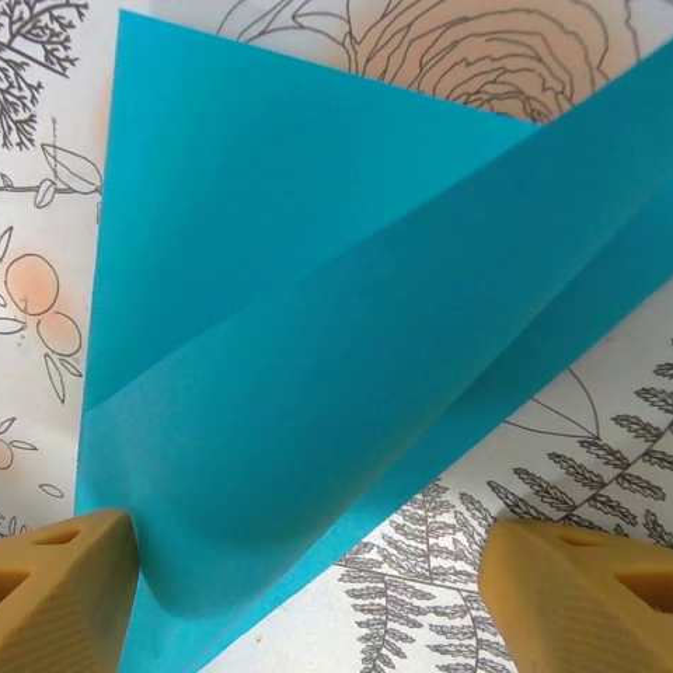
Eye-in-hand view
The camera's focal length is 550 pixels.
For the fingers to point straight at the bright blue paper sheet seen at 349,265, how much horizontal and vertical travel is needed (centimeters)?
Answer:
0.4 cm to the right and 4.6 cm up
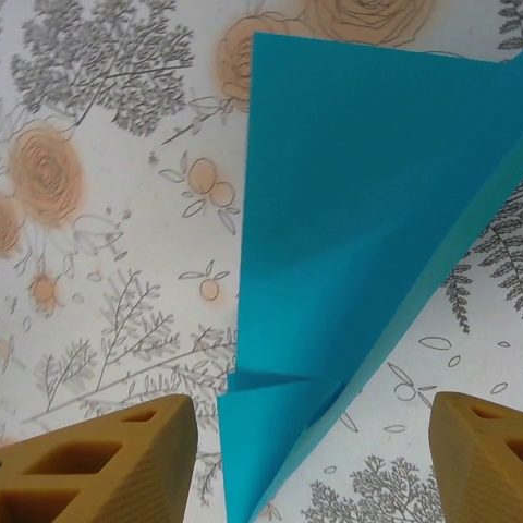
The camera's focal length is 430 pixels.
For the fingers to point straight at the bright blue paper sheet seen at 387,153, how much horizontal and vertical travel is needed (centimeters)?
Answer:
2.1 cm to the right and 4.5 cm up
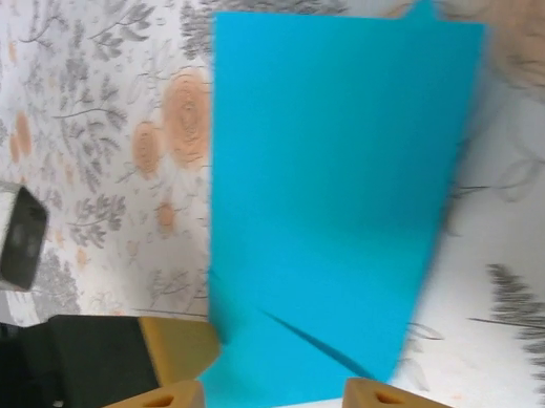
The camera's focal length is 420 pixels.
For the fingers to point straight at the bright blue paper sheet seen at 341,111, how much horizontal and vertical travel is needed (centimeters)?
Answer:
2.1 cm to the right and 5.4 cm up
